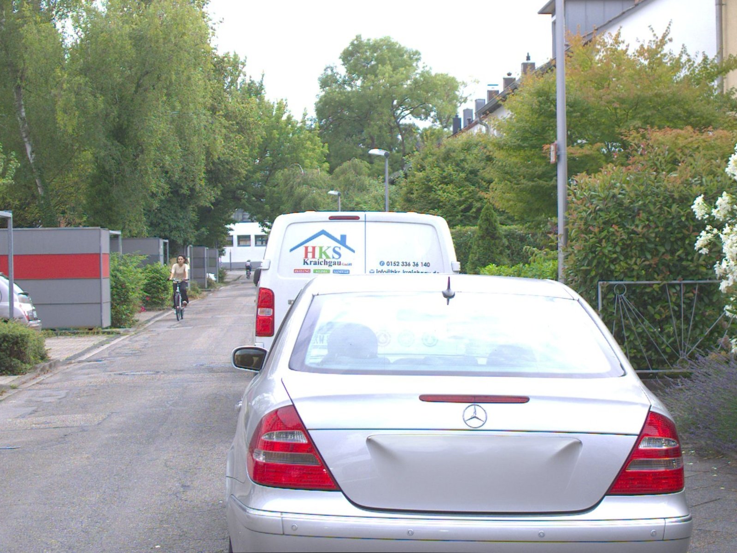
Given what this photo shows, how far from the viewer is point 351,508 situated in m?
5.41

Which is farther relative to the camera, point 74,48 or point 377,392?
point 74,48

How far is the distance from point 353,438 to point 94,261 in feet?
98.5

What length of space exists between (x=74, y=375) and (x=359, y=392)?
16.9 meters

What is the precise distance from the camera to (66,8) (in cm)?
5025

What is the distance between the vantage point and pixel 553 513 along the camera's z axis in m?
5.48

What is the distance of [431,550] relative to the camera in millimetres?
5382

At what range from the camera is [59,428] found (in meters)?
14.7

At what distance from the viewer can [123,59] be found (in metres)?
47.6

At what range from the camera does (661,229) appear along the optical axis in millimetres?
15306

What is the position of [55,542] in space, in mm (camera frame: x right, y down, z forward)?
(-1697, 1432, 8521)

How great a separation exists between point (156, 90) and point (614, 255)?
3762 centimetres

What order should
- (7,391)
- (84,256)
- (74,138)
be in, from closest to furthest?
(7,391), (84,256), (74,138)

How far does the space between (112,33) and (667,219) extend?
33367 millimetres

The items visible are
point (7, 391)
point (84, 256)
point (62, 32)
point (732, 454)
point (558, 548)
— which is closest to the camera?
point (558, 548)

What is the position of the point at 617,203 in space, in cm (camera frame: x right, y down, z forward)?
(240, -70, 1525)

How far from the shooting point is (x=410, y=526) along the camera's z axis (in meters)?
5.47

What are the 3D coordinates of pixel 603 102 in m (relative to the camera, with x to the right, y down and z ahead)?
(2.75, -2.02, 18.53)

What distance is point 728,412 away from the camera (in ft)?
36.2

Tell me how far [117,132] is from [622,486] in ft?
148

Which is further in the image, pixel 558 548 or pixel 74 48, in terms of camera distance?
pixel 74 48

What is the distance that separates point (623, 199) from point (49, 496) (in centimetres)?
730
